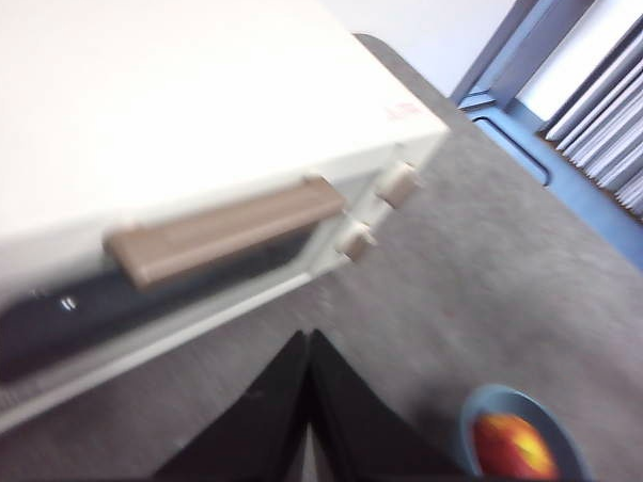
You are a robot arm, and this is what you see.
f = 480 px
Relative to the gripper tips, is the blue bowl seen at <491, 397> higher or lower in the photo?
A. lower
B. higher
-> A.
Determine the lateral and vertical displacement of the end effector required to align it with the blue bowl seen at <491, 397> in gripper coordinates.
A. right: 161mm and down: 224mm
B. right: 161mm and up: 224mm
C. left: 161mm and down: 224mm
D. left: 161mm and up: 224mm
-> A.
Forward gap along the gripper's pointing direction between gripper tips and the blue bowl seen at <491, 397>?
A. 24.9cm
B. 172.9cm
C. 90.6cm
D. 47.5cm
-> A.
